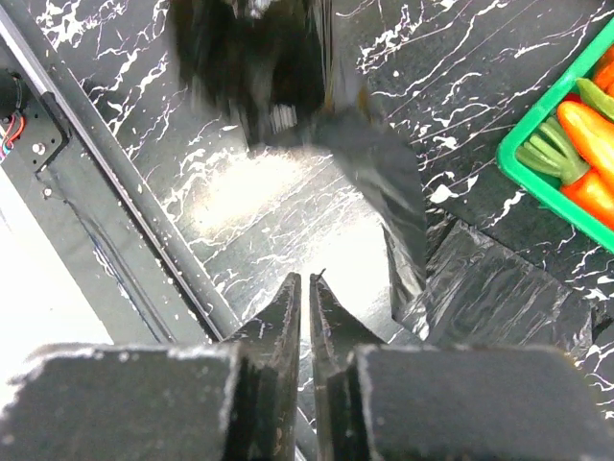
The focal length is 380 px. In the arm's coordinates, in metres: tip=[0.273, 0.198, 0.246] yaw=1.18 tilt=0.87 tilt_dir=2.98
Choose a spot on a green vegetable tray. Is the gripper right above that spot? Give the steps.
Green vegetable tray: at (542, 186)
Where the gripper would land: (371, 245)
Gap right in the image ≈ 0.134 m
Gap up in the image ≈ 0.050 m
Image right, in the arm's axes = (cos(yaw), sin(yaw)) = (cos(1.18), sin(1.18)) = (0.381, 0.925)
Image up, in the arm's axes = (-sin(yaw), cos(yaw)) = (-0.925, 0.381)
Move = gap right × image right + gap up × image up = 0.134 × (0.381, 0.925) + 0.050 × (-0.925, 0.381) = (0.005, 0.143) m
Target = tip + move = (0.273, 0.198) + (0.005, 0.143) = (0.278, 0.341) m
Length of the move = √(0.005² + 0.143²) = 0.143 m
Lined up (within 0.02 m)? 0.143 ≥ 0.02, so no
